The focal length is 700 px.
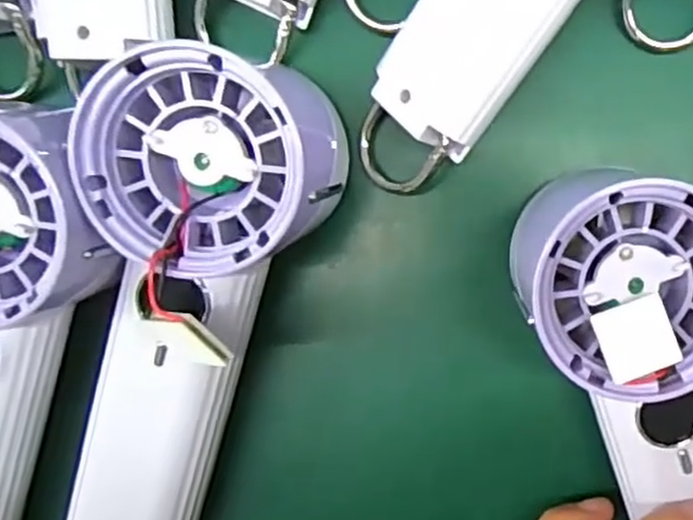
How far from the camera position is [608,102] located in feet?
0.842

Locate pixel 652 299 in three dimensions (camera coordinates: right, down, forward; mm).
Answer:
(87, 11, 185)

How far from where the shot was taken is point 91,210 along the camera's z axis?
210 millimetres

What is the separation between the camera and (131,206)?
21.8 cm

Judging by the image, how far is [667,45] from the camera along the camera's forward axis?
23.0 cm

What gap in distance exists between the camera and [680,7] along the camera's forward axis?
0.233 metres

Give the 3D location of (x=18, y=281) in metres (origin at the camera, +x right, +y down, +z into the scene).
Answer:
(-0.091, 0.007, 0.225)

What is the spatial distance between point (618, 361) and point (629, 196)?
0.046 metres

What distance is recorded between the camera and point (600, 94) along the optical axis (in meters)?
0.256

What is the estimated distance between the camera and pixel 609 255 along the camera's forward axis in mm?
193

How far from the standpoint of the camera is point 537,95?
25.6 cm

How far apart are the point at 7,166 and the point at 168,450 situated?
0.095 m

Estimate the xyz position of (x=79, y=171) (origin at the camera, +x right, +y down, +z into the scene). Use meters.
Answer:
(-0.069, -0.024, 0.209)

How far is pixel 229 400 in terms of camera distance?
0.243 meters

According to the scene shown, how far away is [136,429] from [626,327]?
15.3cm
